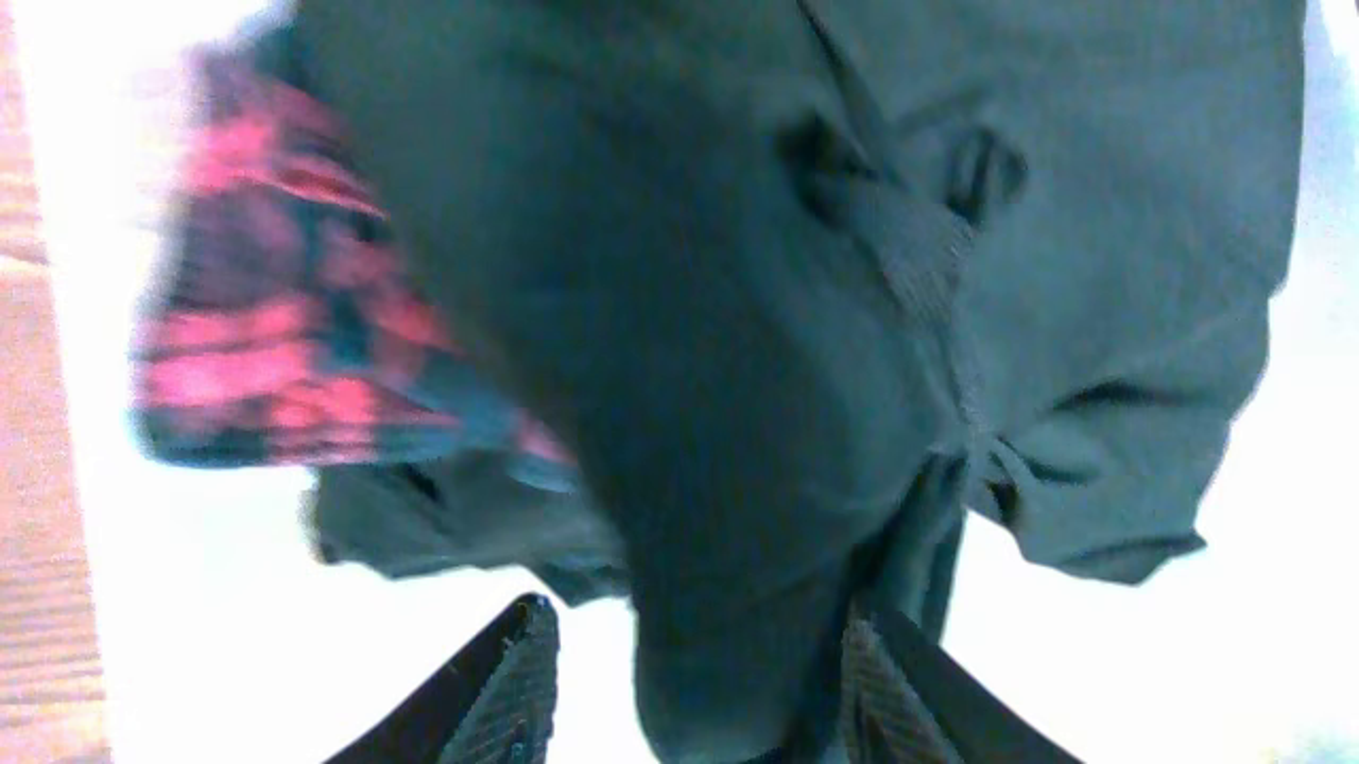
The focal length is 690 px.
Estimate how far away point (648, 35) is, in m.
0.174
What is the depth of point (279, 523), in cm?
29.2
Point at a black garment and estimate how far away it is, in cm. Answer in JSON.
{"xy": [752, 368], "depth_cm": 15.1}
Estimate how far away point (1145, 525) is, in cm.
21.8
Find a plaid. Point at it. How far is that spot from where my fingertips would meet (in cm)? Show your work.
Where the fingertips would meet: pixel (677, 626), depth ≈ 9.5 cm
Plaid: pixel (300, 363), depth ≈ 17.2 cm
Ahead = object depth − fingertip depth = 17.2 − 9.5 = 7.7 cm
Right of the fingertips ≈ -9.5 cm
Down from the fingertips ≈ -3.8 cm
Distance = √(ahead² + right² + down²) = √(7.7² + (-9.5)² + (-3.8)²) = 12.8 cm
